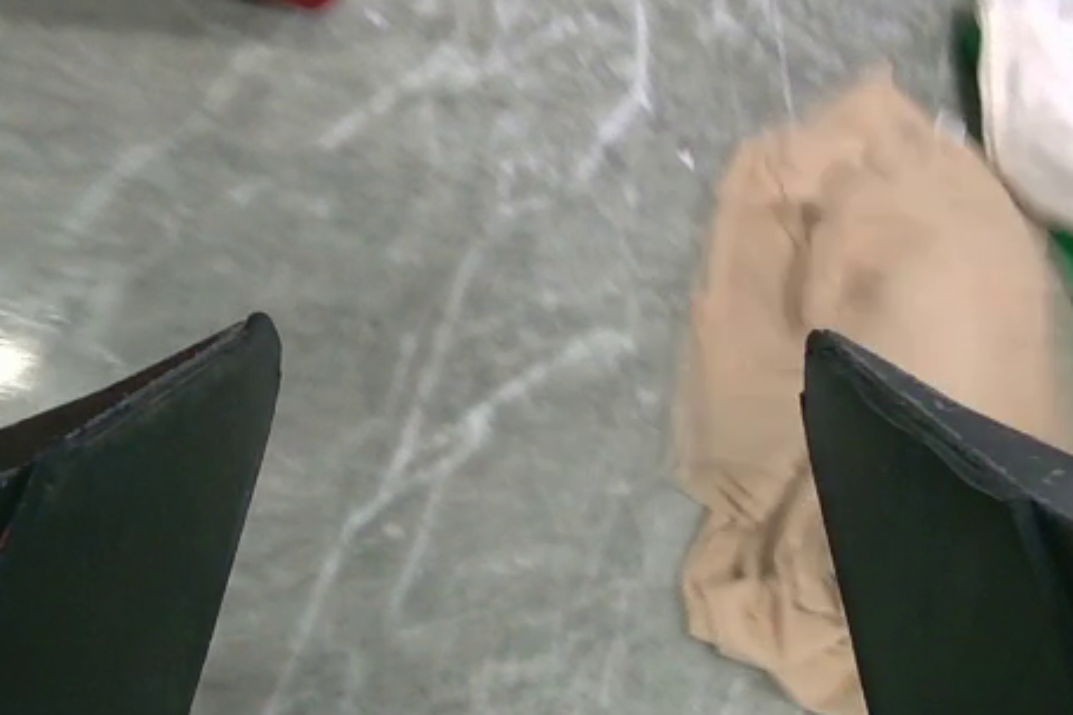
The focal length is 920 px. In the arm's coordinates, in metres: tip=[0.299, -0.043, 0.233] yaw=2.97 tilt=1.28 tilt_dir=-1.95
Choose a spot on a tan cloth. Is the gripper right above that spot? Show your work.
Tan cloth: pixel (867, 224)
Going straight down, the gripper lands at: (206, 452)
Gap right in the picture ≈ 0.360 m
Gap up in the picture ≈ 0.157 m
Picture right, in the arm's axes = (cos(yaw), sin(yaw)) = (cos(2.97), sin(2.97)) = (-0.985, 0.171)
Picture up, in the arm's axes = (-sin(yaw), cos(yaw)) = (-0.171, -0.985)
Move = gap right · picture right + gap up · picture up = 0.360 · (-0.985, 0.171) + 0.157 · (-0.171, -0.985) = (-0.381, -0.093) m
New position = tip + move = (0.299, -0.043) + (-0.381, -0.093) = (-0.082, -0.136) m
Distance to move = √((-0.381)² + (-0.093)²) = 0.392 m
Lined up (within 0.02 m)? 0.392 ≥ 0.02, so no
